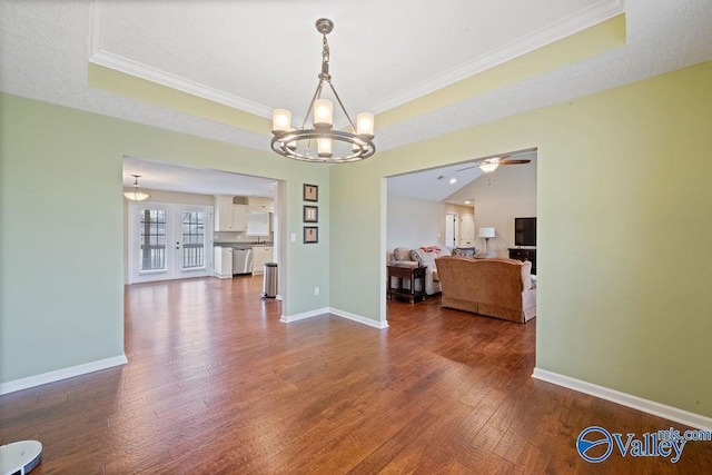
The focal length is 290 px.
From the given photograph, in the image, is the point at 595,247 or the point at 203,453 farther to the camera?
the point at 595,247

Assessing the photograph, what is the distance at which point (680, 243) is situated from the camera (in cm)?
204

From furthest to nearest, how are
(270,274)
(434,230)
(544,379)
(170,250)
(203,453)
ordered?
(434,230) > (170,250) > (270,274) > (544,379) > (203,453)

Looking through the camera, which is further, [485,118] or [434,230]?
[434,230]

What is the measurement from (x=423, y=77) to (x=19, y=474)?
3.77 meters

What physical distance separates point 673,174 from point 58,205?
4.98m

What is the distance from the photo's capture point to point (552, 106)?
2555 millimetres

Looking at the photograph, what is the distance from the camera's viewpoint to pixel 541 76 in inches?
84.1

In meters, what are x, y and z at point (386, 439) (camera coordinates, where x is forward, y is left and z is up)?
(1.85, -0.20, -1.30)

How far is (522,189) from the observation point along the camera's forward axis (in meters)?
8.34

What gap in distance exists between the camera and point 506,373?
2.74 m

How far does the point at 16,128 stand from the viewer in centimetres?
240

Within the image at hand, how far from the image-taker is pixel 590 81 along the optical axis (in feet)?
7.20

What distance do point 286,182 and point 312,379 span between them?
272cm

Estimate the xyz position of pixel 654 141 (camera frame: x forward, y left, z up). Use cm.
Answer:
(211, -219, 70)

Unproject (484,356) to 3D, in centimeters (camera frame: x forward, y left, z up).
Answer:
(312, -139, -129)

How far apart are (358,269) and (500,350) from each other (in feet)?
6.84

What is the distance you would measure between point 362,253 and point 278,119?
2492mm

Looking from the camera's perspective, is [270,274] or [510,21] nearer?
[510,21]

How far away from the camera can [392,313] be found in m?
4.84

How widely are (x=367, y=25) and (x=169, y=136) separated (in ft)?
8.04

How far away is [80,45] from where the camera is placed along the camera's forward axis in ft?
6.23

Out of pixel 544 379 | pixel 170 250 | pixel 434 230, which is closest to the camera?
pixel 544 379
